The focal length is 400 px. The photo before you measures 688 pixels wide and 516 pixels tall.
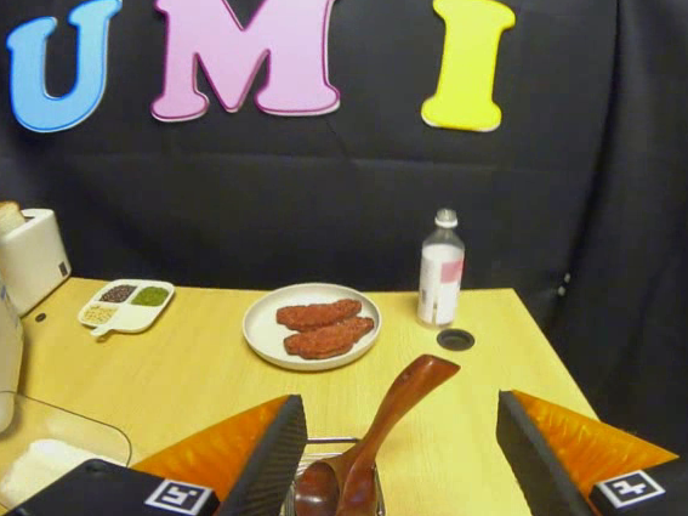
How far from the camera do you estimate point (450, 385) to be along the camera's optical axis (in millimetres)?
444

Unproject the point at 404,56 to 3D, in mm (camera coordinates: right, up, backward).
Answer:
(98, 404, -599)

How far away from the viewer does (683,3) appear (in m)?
0.354

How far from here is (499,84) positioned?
62.3cm

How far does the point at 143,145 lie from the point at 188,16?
287 mm

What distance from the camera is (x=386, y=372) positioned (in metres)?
0.478

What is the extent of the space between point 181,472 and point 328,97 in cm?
66.8

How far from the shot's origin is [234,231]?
2.436ft

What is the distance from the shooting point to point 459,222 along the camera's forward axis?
75.7cm

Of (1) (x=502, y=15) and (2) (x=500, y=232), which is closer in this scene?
(1) (x=502, y=15)

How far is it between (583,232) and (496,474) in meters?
0.690

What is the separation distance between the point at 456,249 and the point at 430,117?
0.313m

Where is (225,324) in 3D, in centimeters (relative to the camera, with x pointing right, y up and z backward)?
(-18.6, -11.8, -57.8)

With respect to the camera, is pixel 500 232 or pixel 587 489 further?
pixel 500 232

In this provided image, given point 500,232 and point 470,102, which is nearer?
point 470,102

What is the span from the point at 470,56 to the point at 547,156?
284 millimetres

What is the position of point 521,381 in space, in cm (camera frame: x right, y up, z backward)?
(21.7, -18.3, -43.4)

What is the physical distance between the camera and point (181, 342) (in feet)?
1.743

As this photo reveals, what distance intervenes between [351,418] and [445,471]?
0.417ft

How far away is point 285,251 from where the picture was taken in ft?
2.521

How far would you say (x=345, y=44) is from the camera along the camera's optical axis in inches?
23.07
